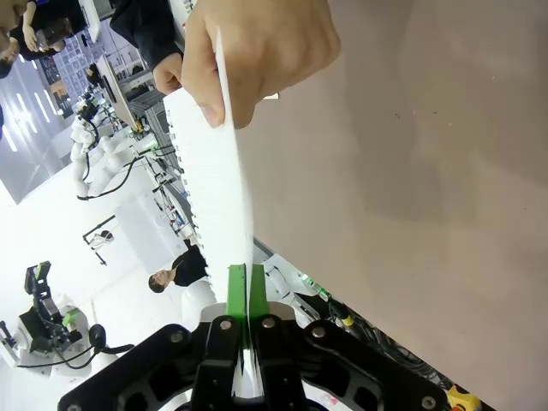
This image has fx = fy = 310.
In this image, which is closer: the surface at x=514, y=356 or the surface at x=10, y=191?
Answer:
the surface at x=514, y=356
How far from the camera would you say the surface at x=421, y=364 is (inches)?
Answer:
26.8 inches
What's the distance to the surface at x=181, y=353 from the camera position (inches)?
Answer:
3.5 inches
how far between the surface at x=514, y=356 and the surface at x=10, y=191
Give it in inches.
Answer:
181.1 inches
Work out how far the surface at x=365, y=378 is from the surface at x=421, y=364. Give it in inches.
Answer:
30.7 inches
The surface at x=28, y=130 — depth (inches)?
Answer:
158.9 inches
